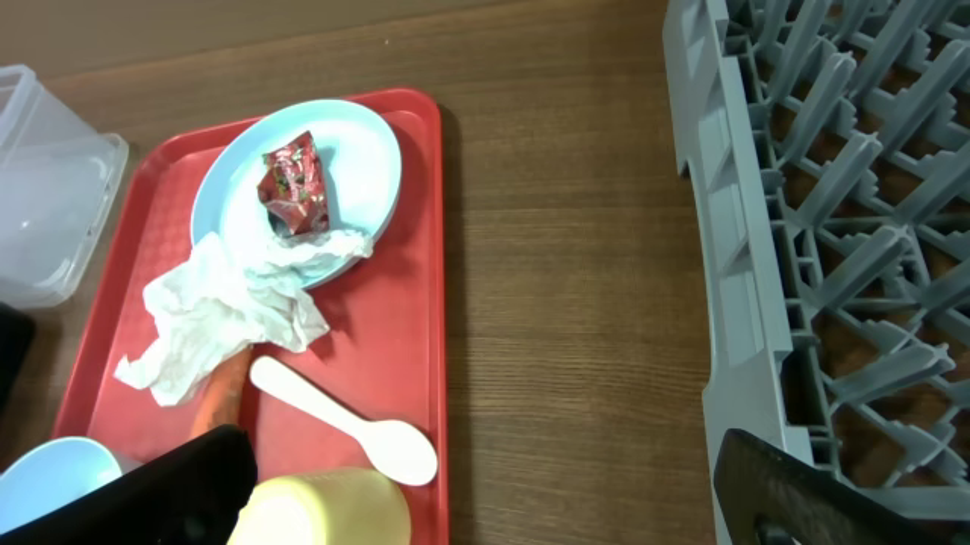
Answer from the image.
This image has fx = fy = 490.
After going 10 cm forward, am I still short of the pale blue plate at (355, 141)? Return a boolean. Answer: true
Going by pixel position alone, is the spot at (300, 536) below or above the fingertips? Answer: below
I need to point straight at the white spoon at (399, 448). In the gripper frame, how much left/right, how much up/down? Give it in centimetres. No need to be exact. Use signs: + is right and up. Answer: (-5, -15)
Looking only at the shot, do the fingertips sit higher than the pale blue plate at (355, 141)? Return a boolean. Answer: false
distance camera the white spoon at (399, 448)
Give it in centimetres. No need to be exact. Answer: 30
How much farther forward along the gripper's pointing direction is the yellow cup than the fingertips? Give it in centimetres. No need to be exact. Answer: 9
